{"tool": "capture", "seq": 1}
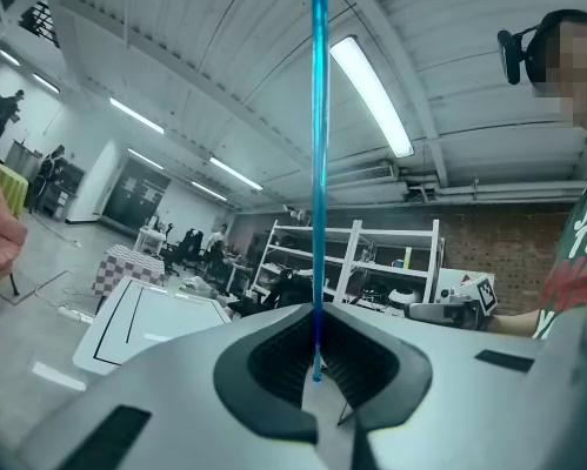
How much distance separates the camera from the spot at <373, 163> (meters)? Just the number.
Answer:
2.34
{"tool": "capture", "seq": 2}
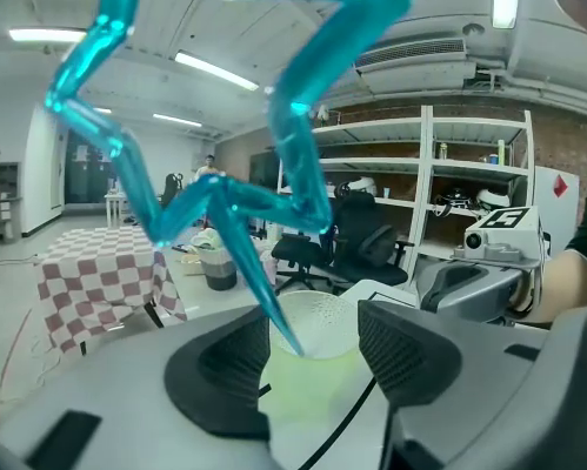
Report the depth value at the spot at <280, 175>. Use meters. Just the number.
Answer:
2.78
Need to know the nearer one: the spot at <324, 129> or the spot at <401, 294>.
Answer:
spot at <401, 294>
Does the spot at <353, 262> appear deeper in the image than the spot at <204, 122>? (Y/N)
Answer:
N
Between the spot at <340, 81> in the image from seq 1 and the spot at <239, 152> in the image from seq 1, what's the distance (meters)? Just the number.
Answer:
2.52
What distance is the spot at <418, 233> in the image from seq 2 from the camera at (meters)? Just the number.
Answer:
1.50
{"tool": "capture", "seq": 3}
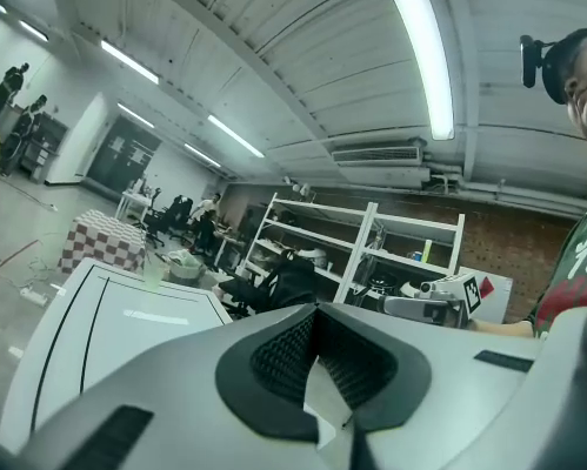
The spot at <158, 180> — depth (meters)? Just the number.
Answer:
5.02
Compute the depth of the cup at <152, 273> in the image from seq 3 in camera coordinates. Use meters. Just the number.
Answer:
0.63
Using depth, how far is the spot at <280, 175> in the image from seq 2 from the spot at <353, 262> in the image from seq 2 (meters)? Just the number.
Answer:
1.90
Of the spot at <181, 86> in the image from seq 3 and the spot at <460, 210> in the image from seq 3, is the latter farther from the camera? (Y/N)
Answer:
N
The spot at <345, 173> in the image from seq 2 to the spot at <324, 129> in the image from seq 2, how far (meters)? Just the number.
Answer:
0.76
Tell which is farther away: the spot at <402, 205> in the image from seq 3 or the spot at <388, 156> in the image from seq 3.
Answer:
spot at <402, 205> in the image from seq 3
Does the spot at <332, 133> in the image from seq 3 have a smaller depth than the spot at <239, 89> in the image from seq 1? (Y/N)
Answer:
N
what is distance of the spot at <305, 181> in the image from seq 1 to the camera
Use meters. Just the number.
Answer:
3.61
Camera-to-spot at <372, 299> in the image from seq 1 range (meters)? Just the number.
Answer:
1.88
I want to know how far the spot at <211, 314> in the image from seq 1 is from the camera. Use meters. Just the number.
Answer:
0.95
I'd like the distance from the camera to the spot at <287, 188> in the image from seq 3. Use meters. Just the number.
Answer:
4.33
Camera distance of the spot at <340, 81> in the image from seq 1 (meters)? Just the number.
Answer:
1.35
